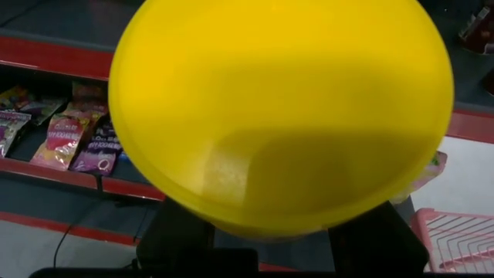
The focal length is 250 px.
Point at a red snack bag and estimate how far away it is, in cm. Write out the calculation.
Pixel: (54, 155)
Endpoints: (48, 166), (73, 116)
Size in the image = sqrt((73 - 48)**2 + (166 - 116)**2) = 56 px
True size ~ 16.1 cm
Distance = focal length * true size / size in the image = 250 * 16.1 / 56 = 71.9 cm
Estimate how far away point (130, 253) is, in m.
1.00
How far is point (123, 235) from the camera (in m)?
0.97
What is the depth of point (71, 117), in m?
0.77
